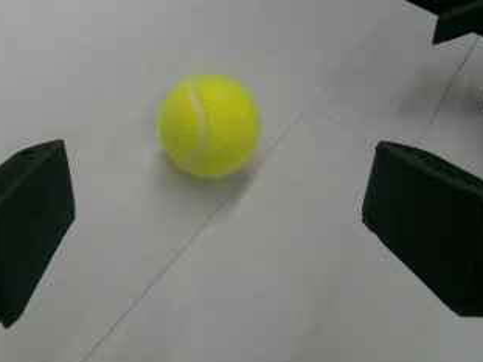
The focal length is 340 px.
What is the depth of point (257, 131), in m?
0.209
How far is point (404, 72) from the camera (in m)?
0.342
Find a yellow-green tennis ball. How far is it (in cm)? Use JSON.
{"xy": [210, 126], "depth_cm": 19.2}
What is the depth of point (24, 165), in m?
0.080
